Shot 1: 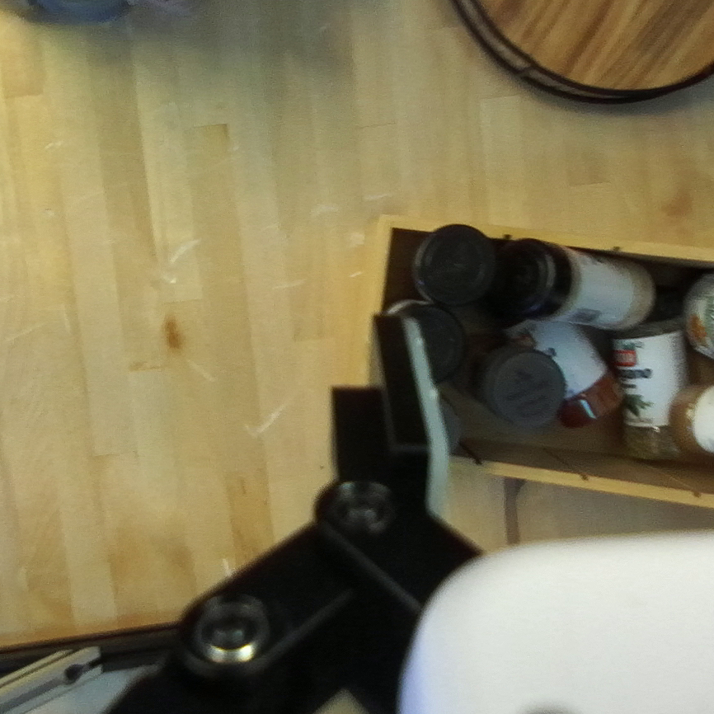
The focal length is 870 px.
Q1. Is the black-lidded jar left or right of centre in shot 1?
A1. right

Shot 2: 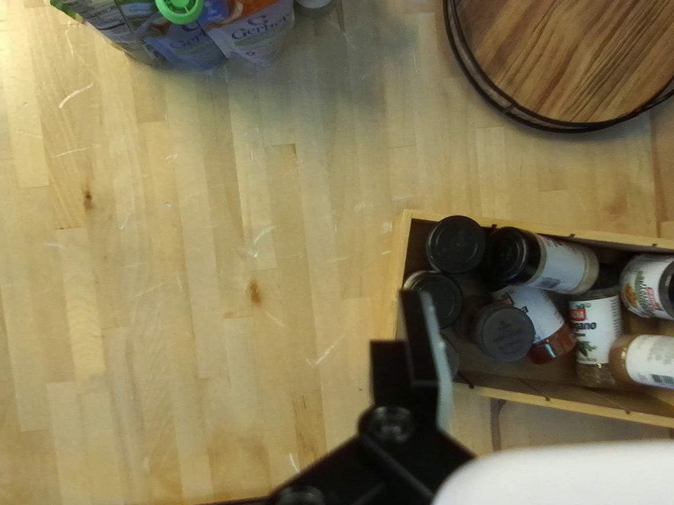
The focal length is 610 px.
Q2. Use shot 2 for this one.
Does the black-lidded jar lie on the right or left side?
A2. right

